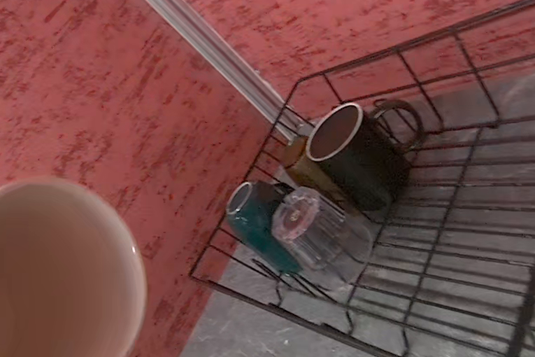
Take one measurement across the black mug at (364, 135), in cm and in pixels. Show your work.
Physical span ≈ 11.5 cm
Edges: (336, 108), (408, 179)
Span in the image = √((408 - 336)² + (179 - 108)²) = 101 px
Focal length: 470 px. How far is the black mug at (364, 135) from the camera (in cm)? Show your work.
Distance = focal length · physical span / span in the image = 470 · 11.5 / 101 = 53.5 cm
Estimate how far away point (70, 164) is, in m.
0.748
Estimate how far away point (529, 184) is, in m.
0.461
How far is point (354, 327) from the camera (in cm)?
52.9
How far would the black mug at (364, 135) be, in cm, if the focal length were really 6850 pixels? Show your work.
Distance = focal length · physical span / span in the image = 6850 · 11.5 / 101 = 780.0 cm
